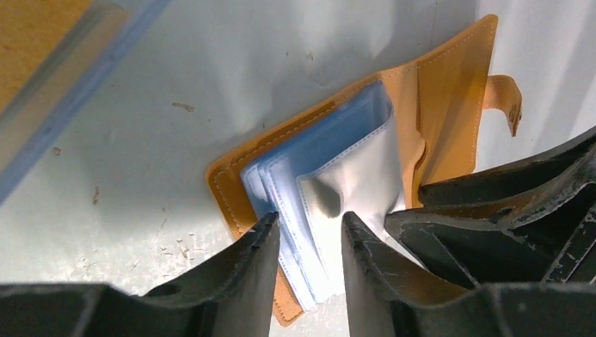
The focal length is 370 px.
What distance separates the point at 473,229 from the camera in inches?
5.77

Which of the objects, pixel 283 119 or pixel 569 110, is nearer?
pixel 283 119

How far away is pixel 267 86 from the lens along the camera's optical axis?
0.131m

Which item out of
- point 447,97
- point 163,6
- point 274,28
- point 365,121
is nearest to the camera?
point 163,6

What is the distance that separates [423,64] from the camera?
167mm

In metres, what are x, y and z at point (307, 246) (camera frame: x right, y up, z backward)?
(0.004, -0.035, -0.166)

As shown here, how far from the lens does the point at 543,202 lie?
0.119 metres

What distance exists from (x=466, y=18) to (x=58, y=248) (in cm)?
19.6

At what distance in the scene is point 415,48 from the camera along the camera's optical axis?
0.549ft

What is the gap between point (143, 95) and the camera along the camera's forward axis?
0.108 metres

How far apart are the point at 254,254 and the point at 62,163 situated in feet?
0.193

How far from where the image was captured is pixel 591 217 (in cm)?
10.2

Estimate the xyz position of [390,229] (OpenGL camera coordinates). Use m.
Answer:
(0.049, -0.032, -0.194)

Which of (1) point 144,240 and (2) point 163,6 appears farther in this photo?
(1) point 144,240

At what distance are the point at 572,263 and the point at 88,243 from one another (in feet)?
0.496

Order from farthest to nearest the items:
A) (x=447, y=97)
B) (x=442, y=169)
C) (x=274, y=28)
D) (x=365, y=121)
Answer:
(x=442, y=169), (x=447, y=97), (x=365, y=121), (x=274, y=28)

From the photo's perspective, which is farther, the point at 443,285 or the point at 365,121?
the point at 365,121

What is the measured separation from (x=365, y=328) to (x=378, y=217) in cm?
11.4

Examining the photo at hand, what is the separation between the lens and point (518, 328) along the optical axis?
0.031 m

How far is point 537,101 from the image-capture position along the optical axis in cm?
26.8

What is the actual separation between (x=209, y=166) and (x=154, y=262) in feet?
0.132

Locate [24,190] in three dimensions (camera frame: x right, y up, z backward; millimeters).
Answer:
(-73, -6, -101)

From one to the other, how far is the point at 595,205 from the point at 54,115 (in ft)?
0.490
